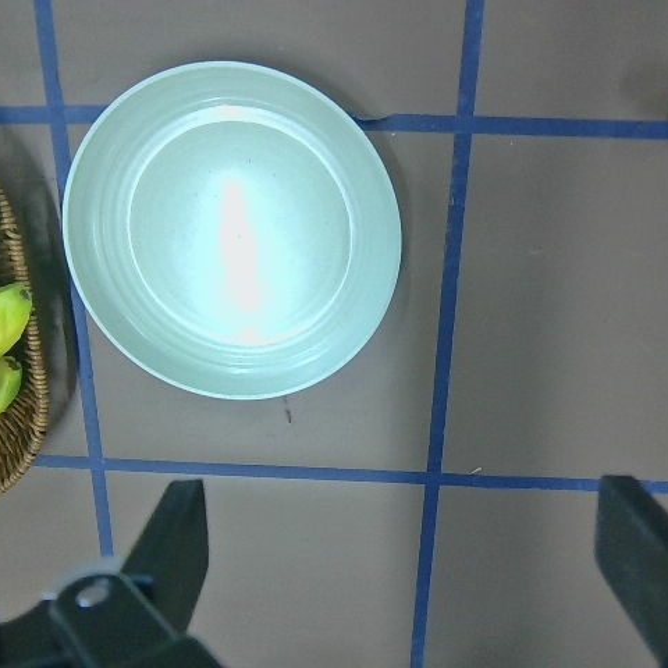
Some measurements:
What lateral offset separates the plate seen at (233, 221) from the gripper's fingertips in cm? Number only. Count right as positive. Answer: -8.9
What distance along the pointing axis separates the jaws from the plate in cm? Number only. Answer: 24.7
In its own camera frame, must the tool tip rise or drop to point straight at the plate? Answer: up
